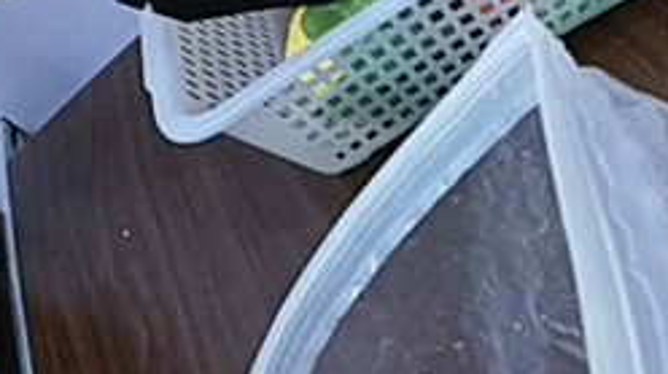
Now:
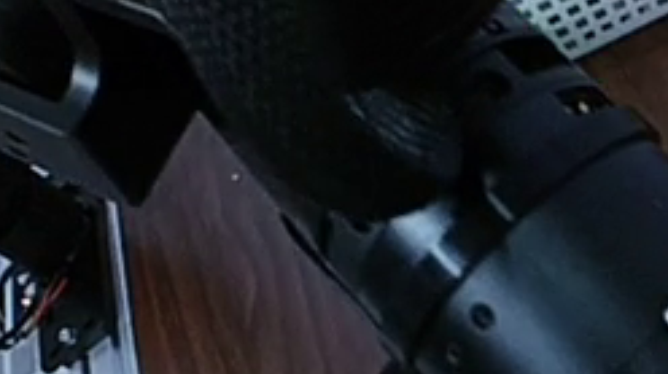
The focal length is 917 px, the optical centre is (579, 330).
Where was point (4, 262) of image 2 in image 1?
out of view
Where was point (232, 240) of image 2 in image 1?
[125, 297]
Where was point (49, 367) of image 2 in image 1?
out of view
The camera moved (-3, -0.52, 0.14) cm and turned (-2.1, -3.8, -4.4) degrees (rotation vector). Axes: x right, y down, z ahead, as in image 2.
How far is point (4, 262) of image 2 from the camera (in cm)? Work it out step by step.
Match in image 1: out of view, so can't triangulate
Depth ≈ 62.9 cm
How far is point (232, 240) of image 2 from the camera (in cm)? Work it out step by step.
Match in image 1: (125, 297)
Lens distortion: too large to triangulate
Depth ≈ 52.1 cm
